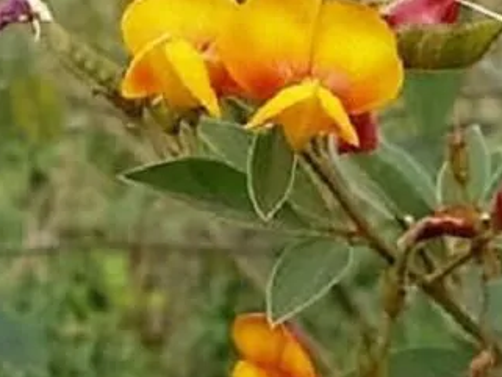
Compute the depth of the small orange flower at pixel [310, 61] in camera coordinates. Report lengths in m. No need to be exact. 0.42 metres
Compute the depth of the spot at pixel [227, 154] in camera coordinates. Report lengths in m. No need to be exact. 0.48 metres
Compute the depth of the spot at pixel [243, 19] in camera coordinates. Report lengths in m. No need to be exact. 0.42 metres
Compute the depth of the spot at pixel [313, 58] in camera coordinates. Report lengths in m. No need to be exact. 0.42 metres
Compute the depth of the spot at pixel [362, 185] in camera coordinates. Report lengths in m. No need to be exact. 0.52 metres
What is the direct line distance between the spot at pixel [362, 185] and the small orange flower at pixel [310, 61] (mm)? 104 millimetres
